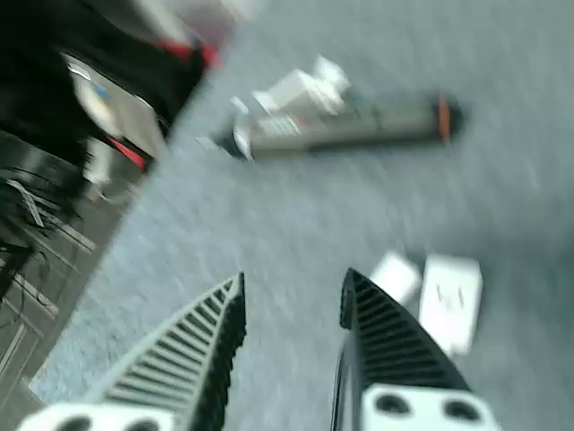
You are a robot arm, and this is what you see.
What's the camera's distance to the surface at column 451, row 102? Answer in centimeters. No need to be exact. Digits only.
29
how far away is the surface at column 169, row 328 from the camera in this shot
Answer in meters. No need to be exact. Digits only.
0.10
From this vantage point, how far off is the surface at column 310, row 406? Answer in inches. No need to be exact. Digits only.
11
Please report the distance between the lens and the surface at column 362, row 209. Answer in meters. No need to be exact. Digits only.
0.29
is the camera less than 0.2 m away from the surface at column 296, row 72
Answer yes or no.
No
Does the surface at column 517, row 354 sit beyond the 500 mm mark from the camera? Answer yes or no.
No
